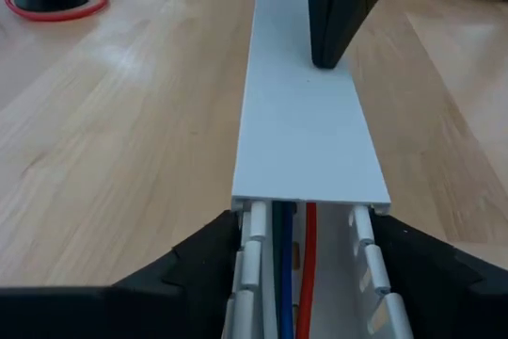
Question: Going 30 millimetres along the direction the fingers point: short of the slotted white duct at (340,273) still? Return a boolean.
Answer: False

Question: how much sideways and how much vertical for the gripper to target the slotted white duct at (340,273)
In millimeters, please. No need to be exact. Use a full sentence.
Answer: Getting the TCP in line with the slotted white duct at (340,273) takes 16 millimetres right and 30 millimetres down.

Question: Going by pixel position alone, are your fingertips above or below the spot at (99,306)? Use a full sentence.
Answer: The fingertips appear above the spot at (99,306) in the picture.

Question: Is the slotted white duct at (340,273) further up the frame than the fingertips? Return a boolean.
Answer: False.

